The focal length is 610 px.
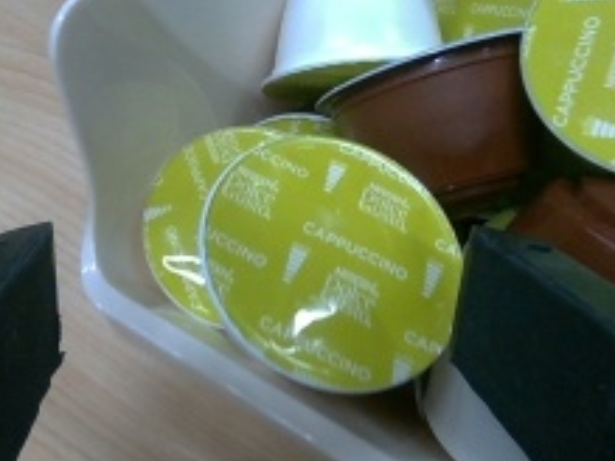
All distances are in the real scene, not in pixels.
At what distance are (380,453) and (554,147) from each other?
6.9cm

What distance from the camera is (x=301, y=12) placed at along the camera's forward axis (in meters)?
0.162

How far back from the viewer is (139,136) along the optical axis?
0.462 ft

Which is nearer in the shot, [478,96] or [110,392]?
[478,96]

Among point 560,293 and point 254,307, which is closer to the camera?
point 560,293

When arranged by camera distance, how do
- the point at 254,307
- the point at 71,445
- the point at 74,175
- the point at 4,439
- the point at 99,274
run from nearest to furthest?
the point at 4,439, the point at 254,307, the point at 99,274, the point at 71,445, the point at 74,175

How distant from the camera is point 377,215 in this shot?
126 mm

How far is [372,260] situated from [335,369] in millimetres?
23

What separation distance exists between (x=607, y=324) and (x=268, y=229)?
61mm

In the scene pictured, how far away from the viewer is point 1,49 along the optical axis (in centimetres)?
27.1

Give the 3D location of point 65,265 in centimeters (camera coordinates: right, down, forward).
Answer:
(-8.5, 1.2, 20.5)

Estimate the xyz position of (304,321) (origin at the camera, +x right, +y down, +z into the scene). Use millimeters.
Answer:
(-1, 17, 113)

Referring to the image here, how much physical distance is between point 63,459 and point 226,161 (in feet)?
0.322

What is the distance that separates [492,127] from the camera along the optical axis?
13.1 cm

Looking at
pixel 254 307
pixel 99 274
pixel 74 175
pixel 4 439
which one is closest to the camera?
pixel 4 439

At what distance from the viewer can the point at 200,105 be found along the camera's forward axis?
15.8 cm

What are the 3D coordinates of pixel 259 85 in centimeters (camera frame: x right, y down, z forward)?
(-1.4, -4.1, 17.4)

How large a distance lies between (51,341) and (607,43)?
0.112m

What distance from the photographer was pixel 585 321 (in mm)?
76

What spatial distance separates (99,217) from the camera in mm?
139

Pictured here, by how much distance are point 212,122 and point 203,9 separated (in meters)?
0.031

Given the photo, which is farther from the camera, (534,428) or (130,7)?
(130,7)

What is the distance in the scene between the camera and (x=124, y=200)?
5.73 inches
